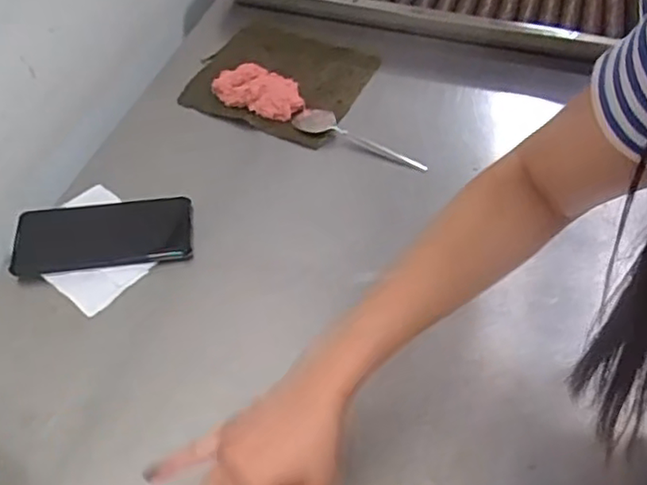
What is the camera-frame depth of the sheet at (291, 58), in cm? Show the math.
Opposite edges: (178, 103), (379, 59)
Physical size parallel to the image plane: about 25.5 cm
Apparent size = sqrt((379 - 178)^2 + (103 - 59)^2) = 206 px
Focal length: about 630 px
Depth = focal length * physical size / apparent size = 630 * 25.5 / 206 = 78.0 cm
